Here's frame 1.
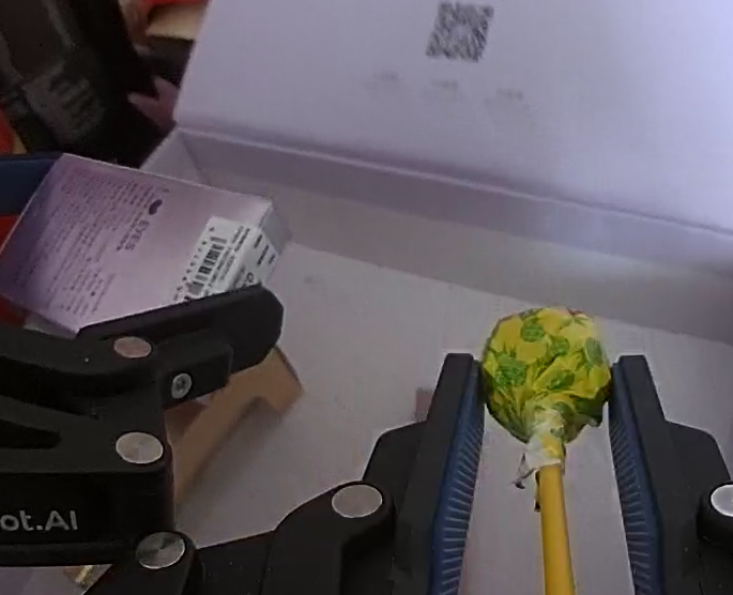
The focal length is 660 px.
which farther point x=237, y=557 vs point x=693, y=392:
Point x=693, y=392.
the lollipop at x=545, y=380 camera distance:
10.8 cm.
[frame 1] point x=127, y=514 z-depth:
9.0 cm.
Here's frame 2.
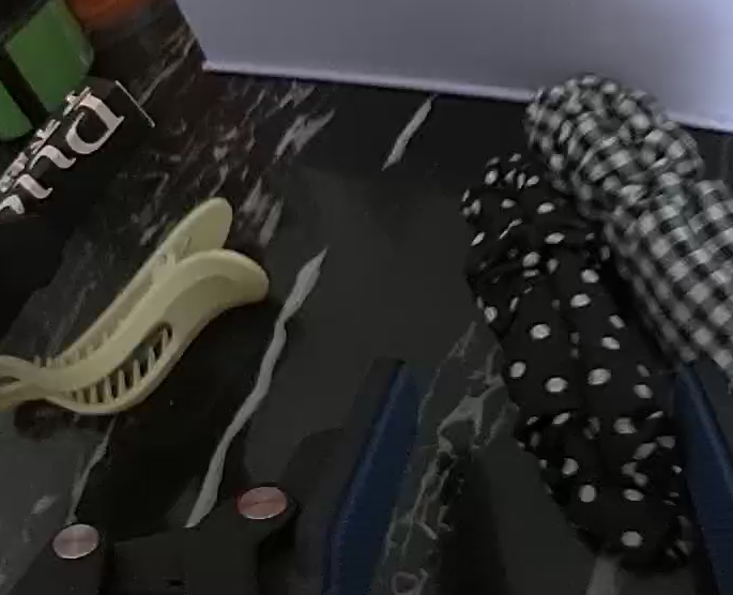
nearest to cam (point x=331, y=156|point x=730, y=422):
Point x=730, y=422.
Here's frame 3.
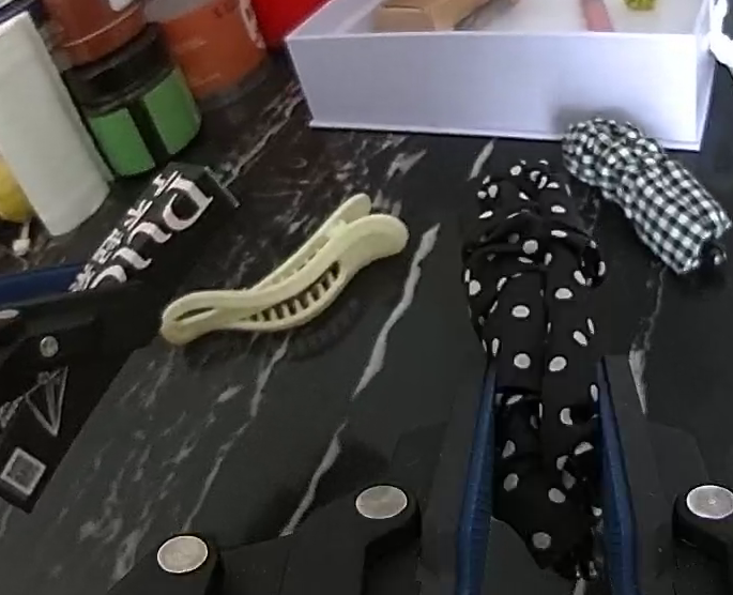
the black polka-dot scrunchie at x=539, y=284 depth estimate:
12.3 cm.
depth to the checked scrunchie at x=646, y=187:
22.8 cm.
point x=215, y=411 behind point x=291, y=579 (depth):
18.2 cm.
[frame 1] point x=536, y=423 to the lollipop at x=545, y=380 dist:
0.8 cm.
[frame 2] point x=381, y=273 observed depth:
17.4 cm.
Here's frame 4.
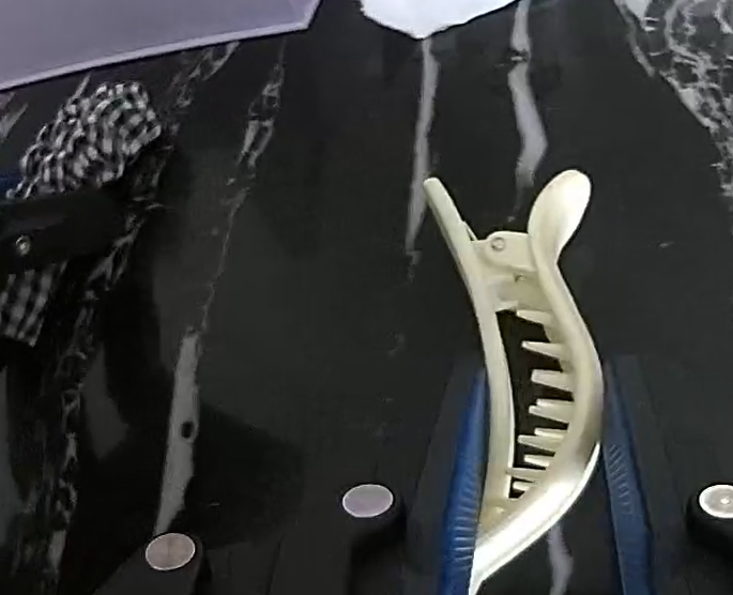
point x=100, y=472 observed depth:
15.3 cm.
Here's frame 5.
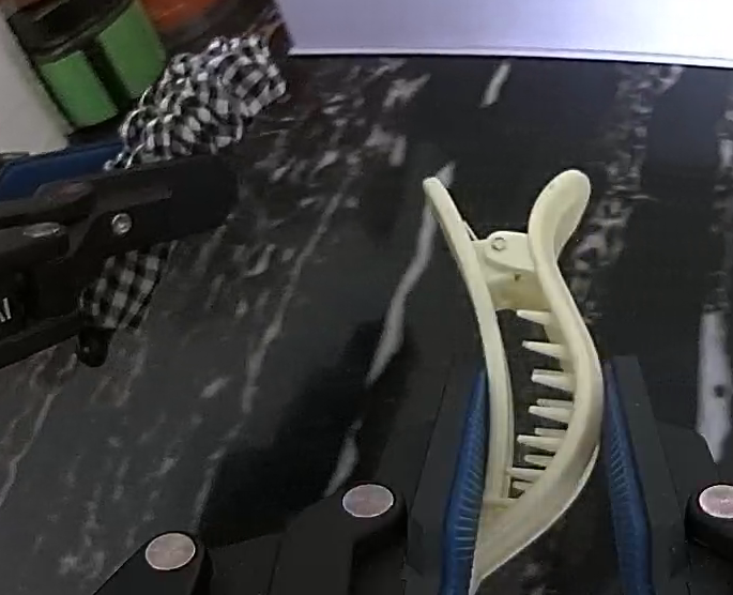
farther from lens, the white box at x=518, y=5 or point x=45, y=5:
Point x=45, y=5.
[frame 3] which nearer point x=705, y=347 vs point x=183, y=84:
Point x=705, y=347.
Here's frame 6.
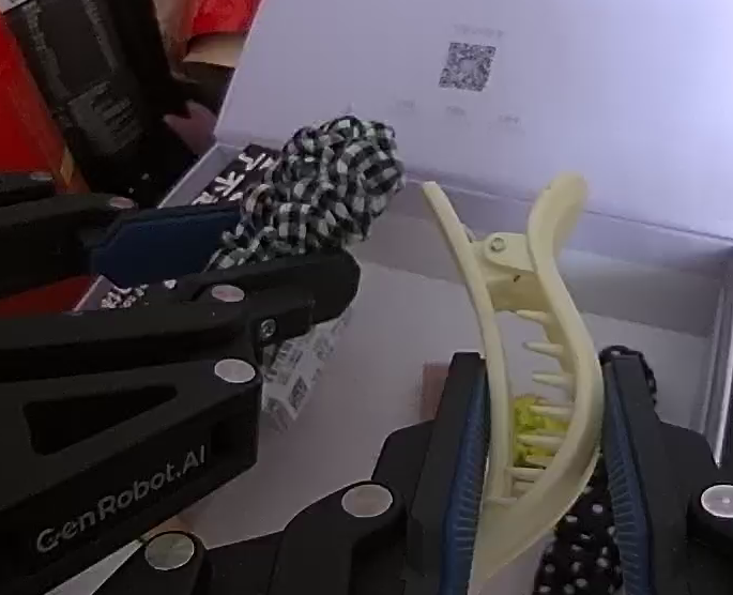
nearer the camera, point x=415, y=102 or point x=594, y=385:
Point x=594, y=385.
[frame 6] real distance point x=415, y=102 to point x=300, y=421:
12.7 cm.
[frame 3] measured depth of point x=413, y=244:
28.4 cm.
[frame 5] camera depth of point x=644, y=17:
21.9 cm.
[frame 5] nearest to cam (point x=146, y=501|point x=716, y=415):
Point x=716, y=415.
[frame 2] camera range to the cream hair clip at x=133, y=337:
16.8 cm.
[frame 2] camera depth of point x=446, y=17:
17.8 cm.
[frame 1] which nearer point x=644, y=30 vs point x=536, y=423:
Point x=536, y=423.
